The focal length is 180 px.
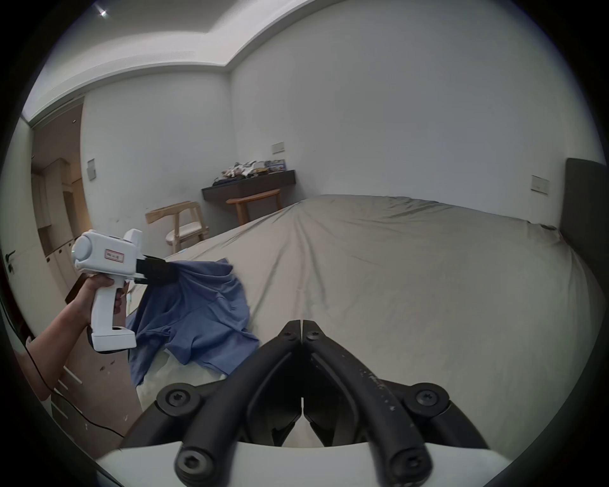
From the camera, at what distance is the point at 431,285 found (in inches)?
13.61

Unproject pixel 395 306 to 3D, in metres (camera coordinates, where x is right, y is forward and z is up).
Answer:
(0.182, 0.319, -0.125)

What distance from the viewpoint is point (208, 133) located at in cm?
169.2

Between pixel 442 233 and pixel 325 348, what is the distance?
728 mm

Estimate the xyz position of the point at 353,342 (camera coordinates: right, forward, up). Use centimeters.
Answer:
(8.1, 26.6, -16.4)

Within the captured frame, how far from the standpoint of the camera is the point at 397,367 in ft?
0.67

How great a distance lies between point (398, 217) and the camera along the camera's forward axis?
780mm

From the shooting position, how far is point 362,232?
67.2cm

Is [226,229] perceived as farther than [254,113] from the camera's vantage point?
Yes

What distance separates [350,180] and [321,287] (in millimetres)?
1122

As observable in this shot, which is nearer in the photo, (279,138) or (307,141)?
(307,141)

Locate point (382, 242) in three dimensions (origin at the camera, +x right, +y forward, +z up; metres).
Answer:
(0.262, 0.573, 0.004)

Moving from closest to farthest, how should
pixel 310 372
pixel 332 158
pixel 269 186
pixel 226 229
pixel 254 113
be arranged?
pixel 310 372 < pixel 332 158 < pixel 269 186 < pixel 254 113 < pixel 226 229

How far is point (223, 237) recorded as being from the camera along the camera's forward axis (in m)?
0.83

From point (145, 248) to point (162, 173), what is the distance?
2.699 feet

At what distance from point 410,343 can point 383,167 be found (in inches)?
46.14

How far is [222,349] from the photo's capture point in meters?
0.26

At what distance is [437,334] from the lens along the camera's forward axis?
23.2 cm

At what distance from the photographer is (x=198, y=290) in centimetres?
35.6

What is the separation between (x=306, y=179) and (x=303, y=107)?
67.1cm

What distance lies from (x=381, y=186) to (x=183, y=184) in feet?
6.49

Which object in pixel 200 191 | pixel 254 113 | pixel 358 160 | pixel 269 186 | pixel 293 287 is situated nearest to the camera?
pixel 293 287
